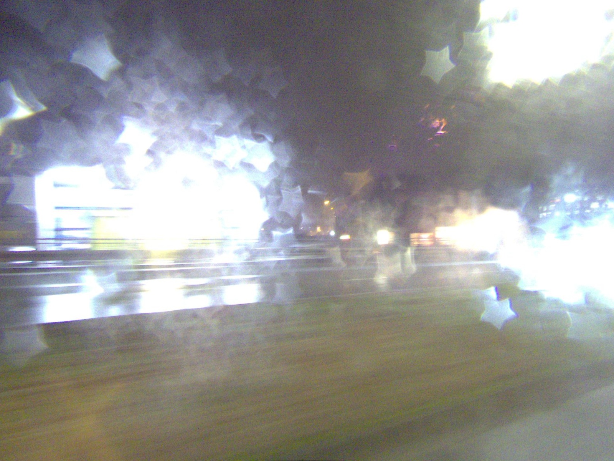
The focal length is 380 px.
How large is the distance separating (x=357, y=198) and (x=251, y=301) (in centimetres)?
3170

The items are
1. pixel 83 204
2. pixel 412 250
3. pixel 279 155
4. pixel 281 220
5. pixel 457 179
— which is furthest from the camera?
pixel 83 204

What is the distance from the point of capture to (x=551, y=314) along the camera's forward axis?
620cm

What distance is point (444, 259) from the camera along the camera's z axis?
19.7m

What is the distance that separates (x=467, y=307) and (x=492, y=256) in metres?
16.5

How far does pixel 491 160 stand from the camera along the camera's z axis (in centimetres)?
850

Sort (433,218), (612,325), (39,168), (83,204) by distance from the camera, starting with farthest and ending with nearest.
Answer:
(433,218) > (83,204) > (39,168) > (612,325)

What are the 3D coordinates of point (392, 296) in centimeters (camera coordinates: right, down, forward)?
(182, 134, 798)

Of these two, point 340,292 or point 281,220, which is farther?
point 281,220

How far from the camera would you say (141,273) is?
41.4 feet

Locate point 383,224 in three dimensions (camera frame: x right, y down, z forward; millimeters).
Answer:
(7048, -537, 34732)

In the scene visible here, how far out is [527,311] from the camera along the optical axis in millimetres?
6471

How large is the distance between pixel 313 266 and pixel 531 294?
939 cm

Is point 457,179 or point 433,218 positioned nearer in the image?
point 457,179

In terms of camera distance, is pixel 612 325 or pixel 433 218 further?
pixel 433 218

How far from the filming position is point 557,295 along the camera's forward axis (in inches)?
311

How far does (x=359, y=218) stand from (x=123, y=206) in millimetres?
21089

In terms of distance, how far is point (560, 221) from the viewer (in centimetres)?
3553

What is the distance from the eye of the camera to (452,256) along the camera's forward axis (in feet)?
66.5

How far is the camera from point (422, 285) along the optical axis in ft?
31.0

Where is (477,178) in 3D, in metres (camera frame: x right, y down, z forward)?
(10.02, -2.91, 22.15)

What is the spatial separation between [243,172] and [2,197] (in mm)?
15857

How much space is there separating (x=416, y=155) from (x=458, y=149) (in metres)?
0.91
